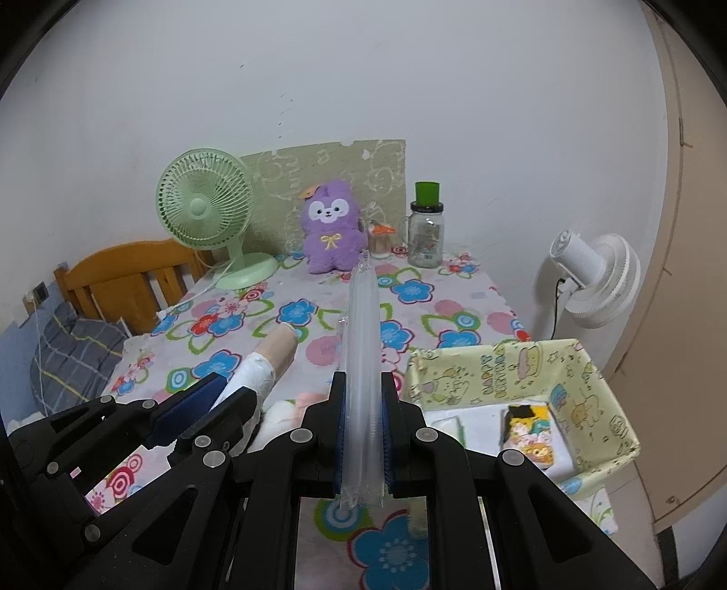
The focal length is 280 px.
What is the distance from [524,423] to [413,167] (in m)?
0.60

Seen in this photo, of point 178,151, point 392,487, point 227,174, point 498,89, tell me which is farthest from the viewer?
point 178,151

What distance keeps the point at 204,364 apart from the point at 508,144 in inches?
32.54

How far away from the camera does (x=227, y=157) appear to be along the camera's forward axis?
0.42 m

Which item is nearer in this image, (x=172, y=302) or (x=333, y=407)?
(x=333, y=407)

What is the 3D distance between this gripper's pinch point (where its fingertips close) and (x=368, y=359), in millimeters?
29

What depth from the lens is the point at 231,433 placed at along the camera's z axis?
0.10 metres

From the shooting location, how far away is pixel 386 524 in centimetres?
19.8

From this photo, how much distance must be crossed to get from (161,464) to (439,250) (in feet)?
2.06

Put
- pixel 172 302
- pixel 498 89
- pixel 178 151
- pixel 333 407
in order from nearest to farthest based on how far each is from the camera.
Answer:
pixel 333 407 → pixel 498 89 → pixel 178 151 → pixel 172 302

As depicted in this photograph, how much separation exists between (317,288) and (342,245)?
109 mm

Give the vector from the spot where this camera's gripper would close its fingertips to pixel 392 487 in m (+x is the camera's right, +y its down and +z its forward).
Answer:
(0.007, 0.012, -0.064)

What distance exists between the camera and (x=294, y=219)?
2.252 ft

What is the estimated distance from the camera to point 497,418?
273mm

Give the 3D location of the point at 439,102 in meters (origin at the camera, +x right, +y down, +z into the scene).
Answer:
(0.186, -0.498, 0.512)

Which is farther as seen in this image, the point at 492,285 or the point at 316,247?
the point at 316,247

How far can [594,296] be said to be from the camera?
0.54 meters

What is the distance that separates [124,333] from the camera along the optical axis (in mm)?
782

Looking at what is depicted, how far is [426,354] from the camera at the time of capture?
0.25 meters

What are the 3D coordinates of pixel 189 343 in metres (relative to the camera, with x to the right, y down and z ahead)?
(-0.307, 0.058, 0.431)

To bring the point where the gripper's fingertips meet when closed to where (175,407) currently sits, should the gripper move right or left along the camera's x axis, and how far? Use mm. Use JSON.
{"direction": "left", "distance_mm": 86}

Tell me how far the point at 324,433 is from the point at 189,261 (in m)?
0.80

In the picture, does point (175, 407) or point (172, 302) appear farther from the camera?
point (172, 302)

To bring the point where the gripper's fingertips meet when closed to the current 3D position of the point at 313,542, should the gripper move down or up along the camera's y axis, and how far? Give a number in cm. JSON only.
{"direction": "down", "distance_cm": 17.1}

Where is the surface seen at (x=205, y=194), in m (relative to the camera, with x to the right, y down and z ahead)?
(-0.289, -0.215, 0.428)

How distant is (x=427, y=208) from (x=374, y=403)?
51.5 cm

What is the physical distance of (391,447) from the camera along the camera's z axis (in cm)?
7.5
